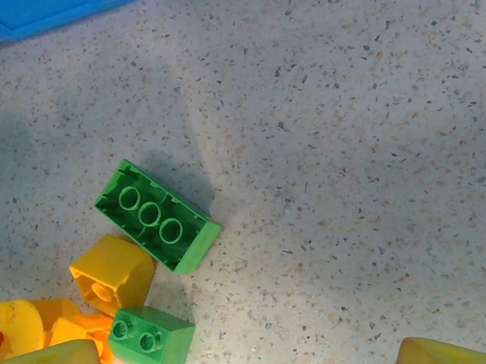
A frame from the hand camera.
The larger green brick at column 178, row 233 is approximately 32mm in width.
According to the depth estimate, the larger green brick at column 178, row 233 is 197mm from the camera.
